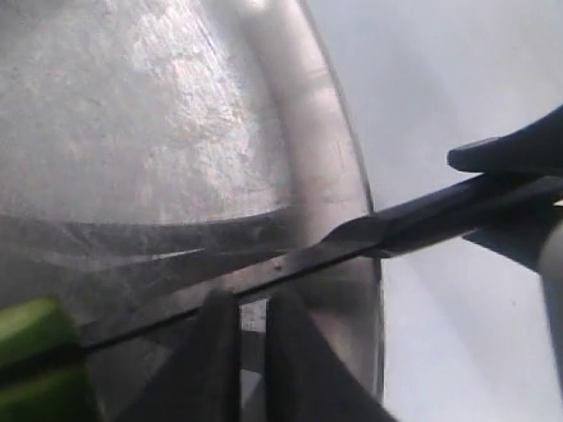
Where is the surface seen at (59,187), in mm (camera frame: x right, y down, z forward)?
(-47, -5, 132)

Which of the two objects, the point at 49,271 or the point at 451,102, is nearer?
the point at 49,271

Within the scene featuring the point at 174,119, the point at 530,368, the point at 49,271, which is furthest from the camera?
the point at 530,368

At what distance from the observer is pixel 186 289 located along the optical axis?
144mm

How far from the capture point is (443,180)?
250 millimetres

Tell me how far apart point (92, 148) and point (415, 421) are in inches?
3.68

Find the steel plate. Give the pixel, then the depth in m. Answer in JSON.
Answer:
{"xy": [342, 147], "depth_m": 0.199}

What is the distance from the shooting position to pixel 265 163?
0.179 m

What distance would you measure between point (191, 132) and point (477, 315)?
5.26 inches

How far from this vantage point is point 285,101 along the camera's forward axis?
0.191m

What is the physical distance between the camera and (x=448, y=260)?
23.6 cm

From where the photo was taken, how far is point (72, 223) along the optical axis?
131 mm

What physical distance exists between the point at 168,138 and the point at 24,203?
0.042m

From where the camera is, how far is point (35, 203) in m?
0.127

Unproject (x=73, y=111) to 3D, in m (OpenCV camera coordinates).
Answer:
(-0.047, -0.022, 0.139)

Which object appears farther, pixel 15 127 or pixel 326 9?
pixel 326 9

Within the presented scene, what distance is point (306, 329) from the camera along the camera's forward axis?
0.100m

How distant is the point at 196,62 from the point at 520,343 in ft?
0.554
